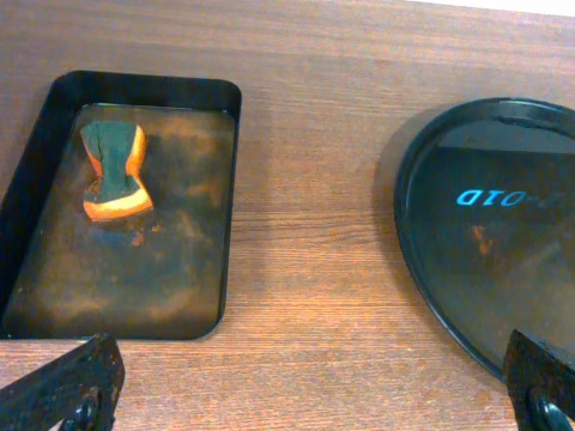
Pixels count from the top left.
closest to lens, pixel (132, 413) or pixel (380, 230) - Pixel (132, 413)
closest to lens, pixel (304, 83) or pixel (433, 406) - Pixel (433, 406)
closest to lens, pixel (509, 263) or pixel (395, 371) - Pixel (395, 371)
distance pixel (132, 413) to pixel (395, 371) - 20.7 centimeters
